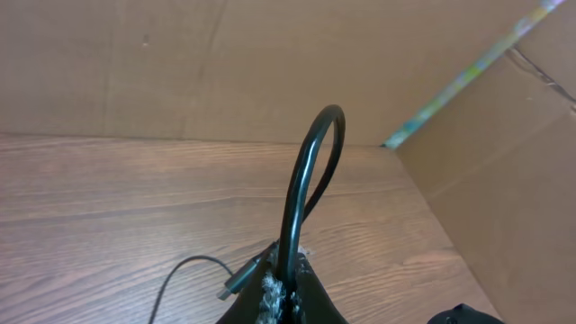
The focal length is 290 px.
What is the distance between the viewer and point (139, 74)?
48.6cm

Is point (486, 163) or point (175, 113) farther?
point (486, 163)

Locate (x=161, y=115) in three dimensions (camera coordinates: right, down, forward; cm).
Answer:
(-25.1, -9.2, 57.4)

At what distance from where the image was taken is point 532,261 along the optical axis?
2.371 feet

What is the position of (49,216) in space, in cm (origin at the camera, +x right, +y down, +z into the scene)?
(-36.7, 8.3, 44.4)

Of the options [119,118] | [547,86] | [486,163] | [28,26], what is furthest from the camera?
[486,163]

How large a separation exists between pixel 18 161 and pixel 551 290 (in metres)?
1.133

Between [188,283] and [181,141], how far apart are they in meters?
0.304

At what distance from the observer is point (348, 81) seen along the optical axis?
684 mm

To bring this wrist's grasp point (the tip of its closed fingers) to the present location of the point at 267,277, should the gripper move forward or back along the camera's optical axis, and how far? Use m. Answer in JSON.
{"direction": "back", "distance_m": 0.023}

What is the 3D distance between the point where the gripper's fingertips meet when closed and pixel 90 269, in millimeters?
460

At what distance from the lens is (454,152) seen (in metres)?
0.878

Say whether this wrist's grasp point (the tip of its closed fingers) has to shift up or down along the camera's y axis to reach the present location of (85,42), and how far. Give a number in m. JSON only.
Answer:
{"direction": "up", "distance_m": 0.206}

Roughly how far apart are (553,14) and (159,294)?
1021mm

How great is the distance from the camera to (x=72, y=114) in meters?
0.503

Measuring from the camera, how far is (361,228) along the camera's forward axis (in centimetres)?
74.1

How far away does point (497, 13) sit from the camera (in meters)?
0.660

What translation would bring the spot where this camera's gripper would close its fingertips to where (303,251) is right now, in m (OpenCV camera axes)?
(0.031, 0.149, 0.505)

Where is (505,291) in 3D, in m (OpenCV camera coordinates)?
(0.578, 0.344, 0.772)

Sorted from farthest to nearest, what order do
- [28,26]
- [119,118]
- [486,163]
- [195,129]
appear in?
[486,163], [195,129], [119,118], [28,26]

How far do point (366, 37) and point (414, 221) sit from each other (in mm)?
546

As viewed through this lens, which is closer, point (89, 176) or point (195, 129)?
point (89, 176)

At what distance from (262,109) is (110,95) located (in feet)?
0.972

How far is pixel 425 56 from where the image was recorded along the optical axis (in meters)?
0.701

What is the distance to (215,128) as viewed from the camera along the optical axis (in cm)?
66.0

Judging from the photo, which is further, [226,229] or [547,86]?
[547,86]

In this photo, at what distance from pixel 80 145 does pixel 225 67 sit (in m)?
0.304
